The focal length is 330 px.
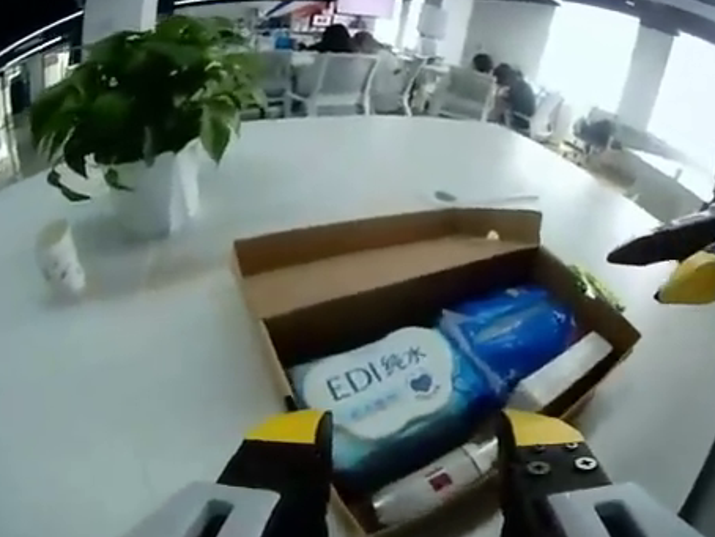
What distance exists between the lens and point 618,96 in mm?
3291

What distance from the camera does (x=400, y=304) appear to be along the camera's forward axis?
27.2 cm

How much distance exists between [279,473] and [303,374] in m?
0.158

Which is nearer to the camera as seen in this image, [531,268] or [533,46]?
[531,268]

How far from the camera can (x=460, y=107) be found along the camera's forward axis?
9.282 feet

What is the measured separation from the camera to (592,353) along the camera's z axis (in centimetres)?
23.6

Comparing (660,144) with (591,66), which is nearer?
(660,144)

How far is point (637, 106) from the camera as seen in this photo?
308.3 centimetres

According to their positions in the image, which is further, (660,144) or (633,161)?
(660,144)

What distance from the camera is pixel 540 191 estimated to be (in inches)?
26.56

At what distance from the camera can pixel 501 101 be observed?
290.9 centimetres

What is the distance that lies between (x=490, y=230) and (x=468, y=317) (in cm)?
16.3

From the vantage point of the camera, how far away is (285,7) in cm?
470.1

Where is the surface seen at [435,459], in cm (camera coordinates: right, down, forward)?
(5.2, 13.7, 20.7)

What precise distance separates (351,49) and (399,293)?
244.5 centimetres

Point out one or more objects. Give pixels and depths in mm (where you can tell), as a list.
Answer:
- box (392, 279): 271 mm
- blue pack (511, 329): 264 mm
- plant (148, 88): 284 mm
- white wipes pack (389, 392): 212 mm
- white table (77, 380)
- white tube (437, 482): 190 mm

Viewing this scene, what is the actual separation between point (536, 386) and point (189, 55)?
0.421 metres

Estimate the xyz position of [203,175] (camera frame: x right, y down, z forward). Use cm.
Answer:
(-30.9, -18.1, 59.7)
